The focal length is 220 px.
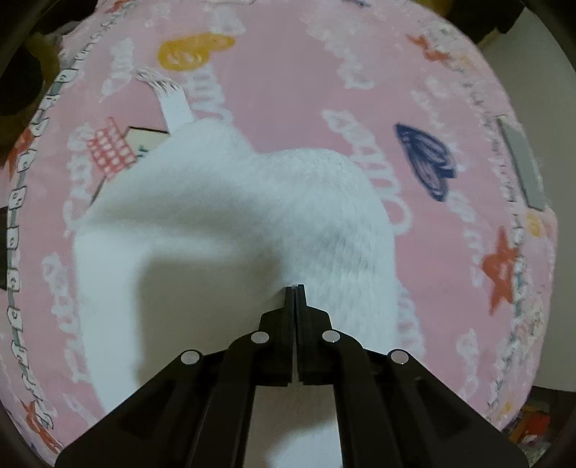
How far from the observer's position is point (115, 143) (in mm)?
193

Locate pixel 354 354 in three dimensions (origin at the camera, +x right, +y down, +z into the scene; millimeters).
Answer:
(22, 39, 65)

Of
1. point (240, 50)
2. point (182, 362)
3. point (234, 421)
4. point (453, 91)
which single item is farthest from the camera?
point (453, 91)

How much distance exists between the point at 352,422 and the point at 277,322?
0.182 feet

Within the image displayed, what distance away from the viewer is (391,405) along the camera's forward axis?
0.048 metres

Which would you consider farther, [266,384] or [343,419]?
[266,384]

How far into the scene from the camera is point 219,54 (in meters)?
0.238

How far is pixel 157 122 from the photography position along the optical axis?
0.208 meters

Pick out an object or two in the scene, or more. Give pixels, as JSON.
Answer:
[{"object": "pink printed blanket", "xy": [288, 72]}]

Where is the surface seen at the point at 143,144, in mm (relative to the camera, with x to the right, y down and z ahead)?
(-169, -108, 200)

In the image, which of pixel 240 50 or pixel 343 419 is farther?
pixel 240 50

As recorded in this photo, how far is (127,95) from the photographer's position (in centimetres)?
20.3

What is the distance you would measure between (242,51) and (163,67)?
125 millimetres

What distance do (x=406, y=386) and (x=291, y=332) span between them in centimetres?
4.9

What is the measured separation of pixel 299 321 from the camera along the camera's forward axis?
0.293ft

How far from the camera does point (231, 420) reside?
3.9 centimetres

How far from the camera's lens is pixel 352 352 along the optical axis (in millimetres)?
65
